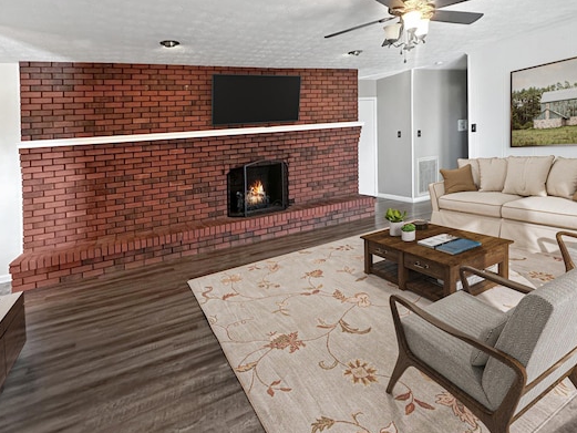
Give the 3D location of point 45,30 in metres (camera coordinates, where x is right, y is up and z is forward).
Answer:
(-2.12, 1.62, 3.33)

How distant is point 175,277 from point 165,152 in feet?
6.07

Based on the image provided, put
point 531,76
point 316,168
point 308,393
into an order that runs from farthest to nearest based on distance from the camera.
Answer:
point 316,168
point 531,76
point 308,393

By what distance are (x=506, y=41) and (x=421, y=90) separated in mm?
1923

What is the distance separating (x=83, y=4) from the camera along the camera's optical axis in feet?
9.44

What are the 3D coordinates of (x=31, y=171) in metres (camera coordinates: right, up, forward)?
(-2.89, 0.51, 4.26)

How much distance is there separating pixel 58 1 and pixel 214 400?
296 cm

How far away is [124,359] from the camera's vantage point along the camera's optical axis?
2.40 m

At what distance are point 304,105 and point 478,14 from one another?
319 centimetres

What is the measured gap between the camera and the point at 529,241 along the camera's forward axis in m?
4.08

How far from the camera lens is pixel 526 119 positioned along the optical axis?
511 centimetres

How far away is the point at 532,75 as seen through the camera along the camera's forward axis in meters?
4.98

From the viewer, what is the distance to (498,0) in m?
3.51

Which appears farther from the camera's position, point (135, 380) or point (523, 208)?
point (523, 208)

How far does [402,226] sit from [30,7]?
343 cm

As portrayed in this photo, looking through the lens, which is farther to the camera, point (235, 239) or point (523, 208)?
point (235, 239)

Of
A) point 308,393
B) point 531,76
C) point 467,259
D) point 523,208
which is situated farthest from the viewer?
point 531,76

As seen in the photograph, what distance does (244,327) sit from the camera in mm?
2732

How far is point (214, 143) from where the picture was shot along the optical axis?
5.26 metres

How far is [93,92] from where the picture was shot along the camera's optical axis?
4.51m

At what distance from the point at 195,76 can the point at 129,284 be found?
288 centimetres

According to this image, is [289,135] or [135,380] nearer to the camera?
[135,380]

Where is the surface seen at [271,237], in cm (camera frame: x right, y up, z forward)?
(-24, -30, 534)
